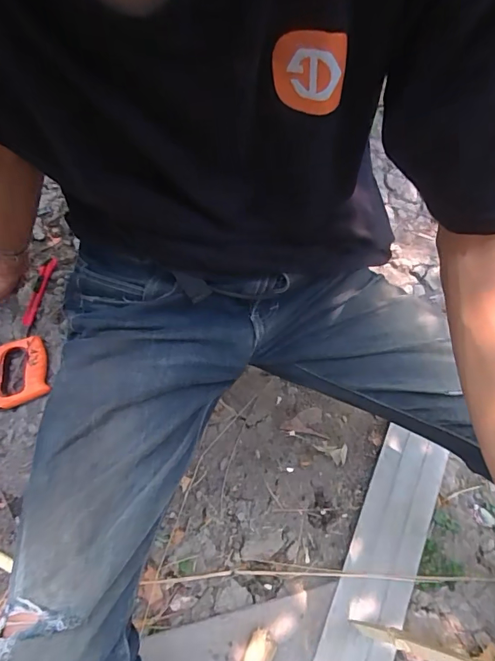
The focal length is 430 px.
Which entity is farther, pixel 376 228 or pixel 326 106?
pixel 376 228

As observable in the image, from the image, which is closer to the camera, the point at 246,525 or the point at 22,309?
the point at 246,525

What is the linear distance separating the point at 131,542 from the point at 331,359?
0.301 m

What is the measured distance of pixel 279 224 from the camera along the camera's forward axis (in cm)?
40.8

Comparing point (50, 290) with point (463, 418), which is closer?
point (463, 418)

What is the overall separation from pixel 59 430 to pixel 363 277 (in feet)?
1.299

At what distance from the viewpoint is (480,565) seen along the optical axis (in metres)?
0.686

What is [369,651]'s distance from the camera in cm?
63.5

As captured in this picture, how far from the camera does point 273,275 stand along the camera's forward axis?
1.515 feet

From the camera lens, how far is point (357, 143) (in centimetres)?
35.9

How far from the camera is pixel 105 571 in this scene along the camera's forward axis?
1.328ft

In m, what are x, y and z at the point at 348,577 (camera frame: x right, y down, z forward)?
(0.158, 0.388, 0.677)

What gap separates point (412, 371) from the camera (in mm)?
514

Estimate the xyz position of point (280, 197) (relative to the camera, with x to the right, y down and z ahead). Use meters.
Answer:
(0.029, -0.117, 0.379)

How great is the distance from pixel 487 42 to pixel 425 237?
0.745 meters

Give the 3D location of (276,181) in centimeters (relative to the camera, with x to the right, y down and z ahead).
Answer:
(2.5, -12.5, 36.3)

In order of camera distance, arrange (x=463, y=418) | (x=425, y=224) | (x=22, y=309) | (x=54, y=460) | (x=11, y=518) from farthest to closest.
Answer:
1. (x=425, y=224)
2. (x=22, y=309)
3. (x=11, y=518)
4. (x=463, y=418)
5. (x=54, y=460)

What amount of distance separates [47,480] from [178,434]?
0.138 metres

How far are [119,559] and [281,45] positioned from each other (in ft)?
1.466

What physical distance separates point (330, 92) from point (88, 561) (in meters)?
0.439

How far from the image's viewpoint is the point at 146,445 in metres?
0.460

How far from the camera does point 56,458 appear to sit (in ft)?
1.430

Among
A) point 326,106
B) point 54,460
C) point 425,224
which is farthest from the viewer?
point 425,224
